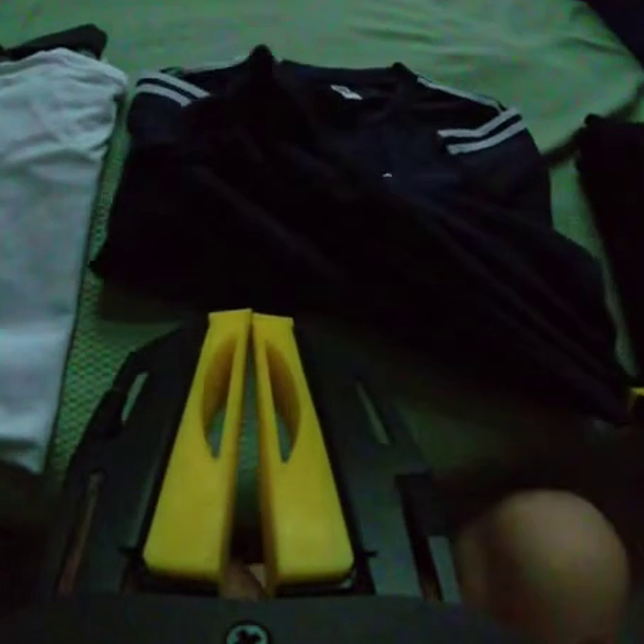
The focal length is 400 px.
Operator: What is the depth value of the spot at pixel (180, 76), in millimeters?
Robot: The camera is 327mm from the spot at pixel (180, 76).
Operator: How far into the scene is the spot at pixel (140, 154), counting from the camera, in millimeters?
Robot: 273mm, roughly.
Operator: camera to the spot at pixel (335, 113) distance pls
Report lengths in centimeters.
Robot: Roughly 37.2cm.
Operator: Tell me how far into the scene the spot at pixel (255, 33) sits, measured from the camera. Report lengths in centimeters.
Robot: 41.2cm.
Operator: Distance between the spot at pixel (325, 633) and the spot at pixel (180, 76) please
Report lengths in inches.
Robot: About 16.4in apart.
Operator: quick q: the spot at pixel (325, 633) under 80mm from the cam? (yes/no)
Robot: yes
